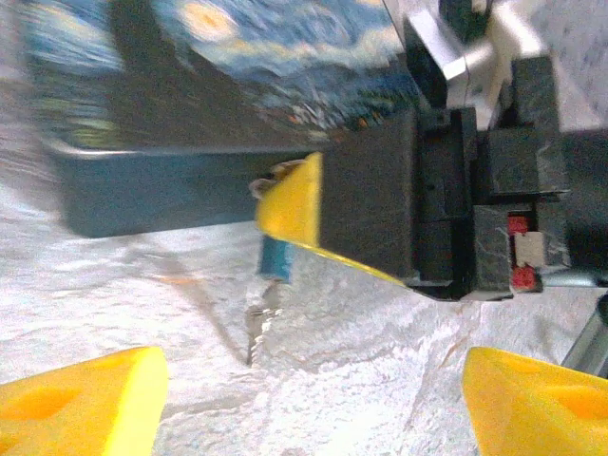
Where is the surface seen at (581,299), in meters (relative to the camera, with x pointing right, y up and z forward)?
(0.245, -0.063, 0.323)

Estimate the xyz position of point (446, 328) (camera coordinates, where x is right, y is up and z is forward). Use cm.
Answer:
(9.4, -6.5, 24.0)

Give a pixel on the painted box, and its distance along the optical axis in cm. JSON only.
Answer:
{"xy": [152, 185], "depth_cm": 13.1}

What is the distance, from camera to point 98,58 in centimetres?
11.7

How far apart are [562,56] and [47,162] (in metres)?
0.663

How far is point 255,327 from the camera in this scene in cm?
18.4

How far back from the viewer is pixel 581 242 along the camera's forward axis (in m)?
0.106

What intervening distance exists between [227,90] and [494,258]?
10.3 centimetres

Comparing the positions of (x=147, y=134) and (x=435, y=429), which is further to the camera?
(x=435, y=429)

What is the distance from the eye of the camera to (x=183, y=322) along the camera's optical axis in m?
0.170

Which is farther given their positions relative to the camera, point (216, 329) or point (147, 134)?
point (216, 329)

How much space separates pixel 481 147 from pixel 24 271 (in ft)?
0.572

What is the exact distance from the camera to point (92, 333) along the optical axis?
152 mm

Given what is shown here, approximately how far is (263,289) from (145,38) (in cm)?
12.2

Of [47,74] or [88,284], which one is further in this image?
[88,284]

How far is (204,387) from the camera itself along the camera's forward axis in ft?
0.535

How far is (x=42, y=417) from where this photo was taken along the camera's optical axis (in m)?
0.065

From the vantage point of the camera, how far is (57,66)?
11.0 centimetres
